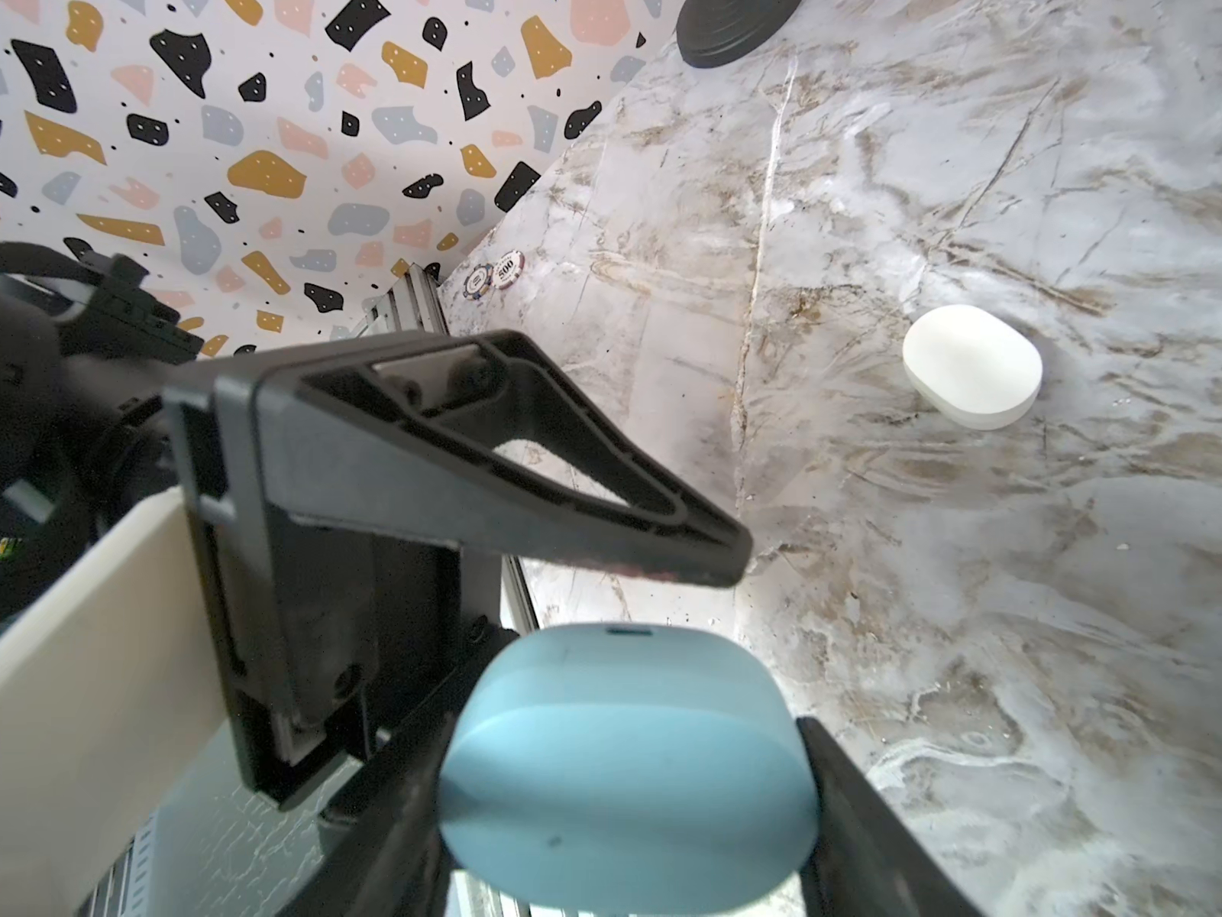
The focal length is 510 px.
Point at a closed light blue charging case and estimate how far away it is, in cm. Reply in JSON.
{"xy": [622, 763], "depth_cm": 7.4}
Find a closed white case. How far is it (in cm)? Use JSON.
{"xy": [972, 364], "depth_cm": 23.0}
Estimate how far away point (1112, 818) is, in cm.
18.1
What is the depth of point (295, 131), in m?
0.48
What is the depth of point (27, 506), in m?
0.13
